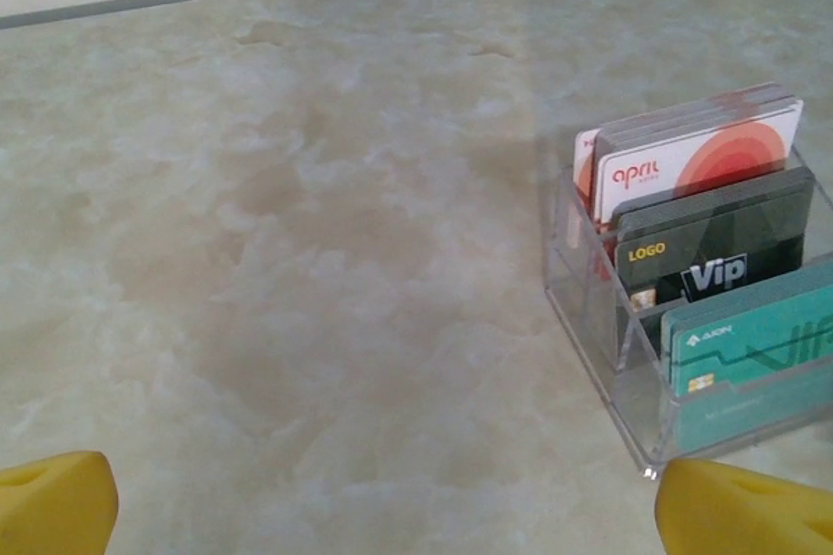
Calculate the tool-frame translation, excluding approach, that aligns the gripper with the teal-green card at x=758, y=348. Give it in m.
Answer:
right: 0.143 m, then down: 0.041 m
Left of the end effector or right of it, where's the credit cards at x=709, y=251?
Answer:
right
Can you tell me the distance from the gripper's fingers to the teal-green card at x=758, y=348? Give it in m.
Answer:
0.183 m
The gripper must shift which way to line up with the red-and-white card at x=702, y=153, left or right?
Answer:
right
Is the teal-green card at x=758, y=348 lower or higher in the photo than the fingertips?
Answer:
higher
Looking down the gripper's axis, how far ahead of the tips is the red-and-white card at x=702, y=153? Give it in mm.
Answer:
145 mm
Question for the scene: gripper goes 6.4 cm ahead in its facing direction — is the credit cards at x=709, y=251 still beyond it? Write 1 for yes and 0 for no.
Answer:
1
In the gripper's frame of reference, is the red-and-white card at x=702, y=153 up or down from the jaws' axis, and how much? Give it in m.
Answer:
up: 0.025 m
